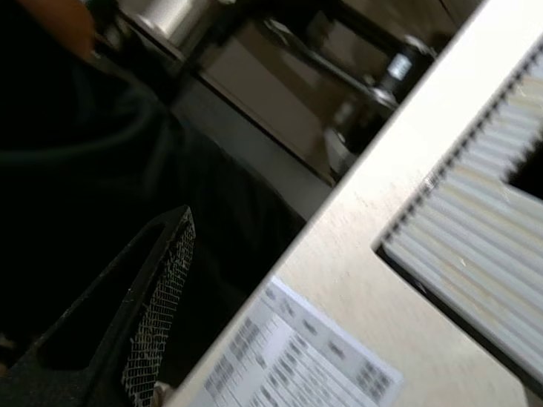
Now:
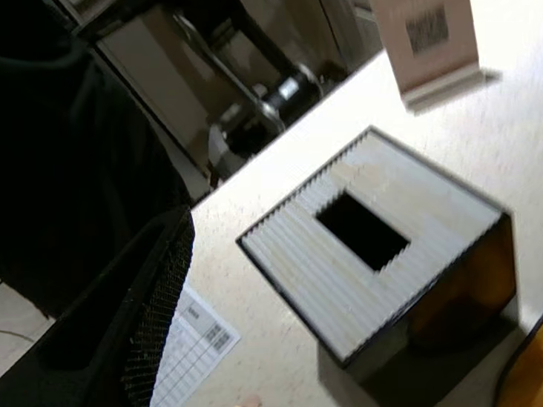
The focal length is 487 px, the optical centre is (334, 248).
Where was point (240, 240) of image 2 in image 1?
[381, 246]
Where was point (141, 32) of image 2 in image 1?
[239, 52]
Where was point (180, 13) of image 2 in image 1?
[271, 18]
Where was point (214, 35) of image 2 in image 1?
[309, 33]
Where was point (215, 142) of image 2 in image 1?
[333, 147]
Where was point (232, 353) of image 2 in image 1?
[396, 403]
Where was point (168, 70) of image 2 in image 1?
[273, 86]
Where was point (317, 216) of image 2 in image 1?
[511, 179]
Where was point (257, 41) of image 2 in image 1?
[356, 28]
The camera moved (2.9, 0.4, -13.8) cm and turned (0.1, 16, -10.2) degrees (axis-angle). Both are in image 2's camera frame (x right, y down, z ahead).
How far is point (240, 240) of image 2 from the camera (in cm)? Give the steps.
Match in image 1: (381, 246)
Lens distortion: small
Without the rotation = (381, 246) rotated by (-0.1, -16, 10.2) degrees = (244, 243)
Parallax in x = 244 − 240 = 4 px, too small to triangulate
Depth ≈ 34.0 cm
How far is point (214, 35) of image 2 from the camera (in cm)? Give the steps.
Match in image 1: (309, 33)
Lens distortion: small
Without the rotation = (309, 33) rotated by (-0.1, -16, 10.2) degrees = (209, 11)
Parallax in y = 11 − 35 = -24 px
Pixels from centre = 11 − 248 = -237 px
Depth = (focal length × move down − pixels from centre × move ahead) / parallax = (487 × 0.4 − (-237) × (-13.8)) / (-24) = (194.8 − 3270.6) / (-24) = -3075.8 / (-24) = 128.2 cm
